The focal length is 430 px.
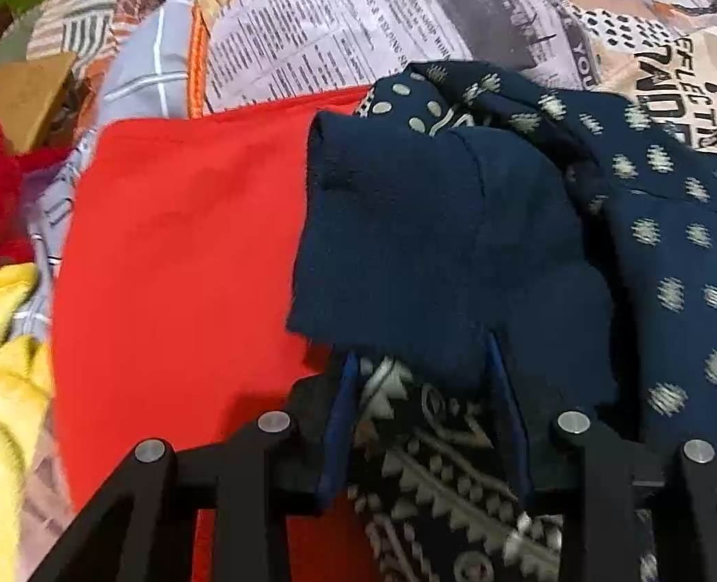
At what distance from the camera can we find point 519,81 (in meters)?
0.151

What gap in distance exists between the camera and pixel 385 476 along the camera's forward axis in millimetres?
125

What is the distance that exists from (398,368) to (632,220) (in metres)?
0.093

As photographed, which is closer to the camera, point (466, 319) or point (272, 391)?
point (466, 319)

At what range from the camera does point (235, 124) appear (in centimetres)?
20.5

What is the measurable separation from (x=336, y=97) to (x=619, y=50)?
0.255 m

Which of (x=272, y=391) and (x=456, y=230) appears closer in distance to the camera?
(x=456, y=230)

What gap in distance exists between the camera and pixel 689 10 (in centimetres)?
28.3

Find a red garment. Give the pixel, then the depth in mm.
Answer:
(176, 261), 166 mm

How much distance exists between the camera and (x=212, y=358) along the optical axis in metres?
0.150

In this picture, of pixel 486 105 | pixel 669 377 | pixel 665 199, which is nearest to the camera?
pixel 669 377

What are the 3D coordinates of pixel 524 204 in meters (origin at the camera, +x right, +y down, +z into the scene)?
(0.053, -0.027, 0.125)

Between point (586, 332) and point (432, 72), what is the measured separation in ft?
0.420

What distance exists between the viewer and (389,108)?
0.159 metres

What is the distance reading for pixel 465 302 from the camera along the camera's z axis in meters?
0.117

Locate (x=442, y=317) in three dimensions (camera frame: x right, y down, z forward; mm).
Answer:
(23, 8, 114)

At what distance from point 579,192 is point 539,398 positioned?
0.089 m

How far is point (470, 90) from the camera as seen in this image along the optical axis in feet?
0.512
